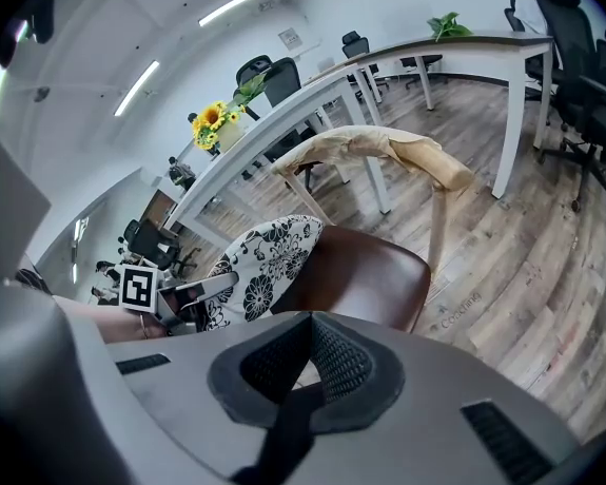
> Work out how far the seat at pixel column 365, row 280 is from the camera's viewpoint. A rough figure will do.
0.36 meters.
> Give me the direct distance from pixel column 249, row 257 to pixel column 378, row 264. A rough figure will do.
0.29 meters.
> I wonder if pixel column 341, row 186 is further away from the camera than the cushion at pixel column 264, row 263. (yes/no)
Yes.
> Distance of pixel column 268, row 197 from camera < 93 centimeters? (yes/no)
No.
